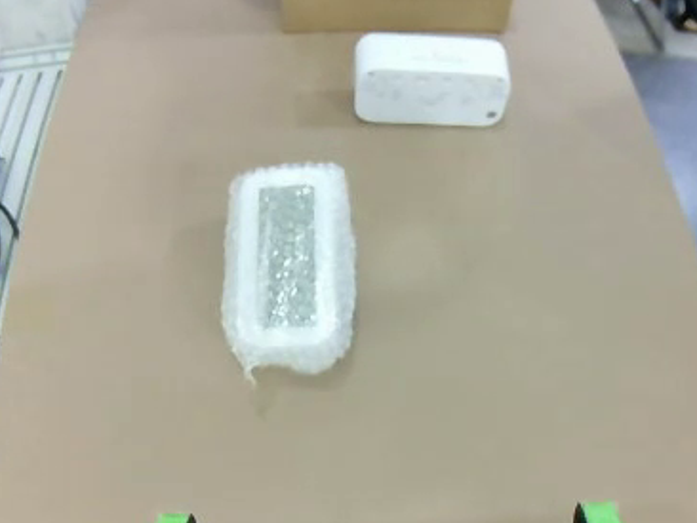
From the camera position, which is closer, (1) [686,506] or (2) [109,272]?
(1) [686,506]

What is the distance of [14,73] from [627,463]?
887mm

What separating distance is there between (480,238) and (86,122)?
38.7cm

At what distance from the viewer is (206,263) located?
21.62 inches

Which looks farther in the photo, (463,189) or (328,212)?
(463,189)

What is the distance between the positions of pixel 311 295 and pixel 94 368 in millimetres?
178

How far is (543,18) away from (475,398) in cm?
47.7

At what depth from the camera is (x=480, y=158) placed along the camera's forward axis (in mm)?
619

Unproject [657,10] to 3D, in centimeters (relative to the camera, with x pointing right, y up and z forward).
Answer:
(114.4, 97.0, 232.5)

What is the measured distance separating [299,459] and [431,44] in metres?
0.371

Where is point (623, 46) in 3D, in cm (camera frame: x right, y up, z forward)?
(92.1, 74.9, 216.6)

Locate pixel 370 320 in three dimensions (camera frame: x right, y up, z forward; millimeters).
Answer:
(16, -44, 525)

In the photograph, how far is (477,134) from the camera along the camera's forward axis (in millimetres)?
636

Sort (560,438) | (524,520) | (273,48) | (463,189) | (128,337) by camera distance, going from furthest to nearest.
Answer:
(273,48), (463,189), (128,337), (560,438), (524,520)

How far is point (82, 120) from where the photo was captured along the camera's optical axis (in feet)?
2.090

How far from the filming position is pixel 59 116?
0.642 m

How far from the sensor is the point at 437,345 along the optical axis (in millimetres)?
514

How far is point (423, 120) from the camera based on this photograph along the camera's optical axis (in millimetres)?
635

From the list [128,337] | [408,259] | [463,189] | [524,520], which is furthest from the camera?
[463,189]

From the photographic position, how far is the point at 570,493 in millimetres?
453

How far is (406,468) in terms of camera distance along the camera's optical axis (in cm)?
46.1

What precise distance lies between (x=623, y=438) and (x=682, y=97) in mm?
1921
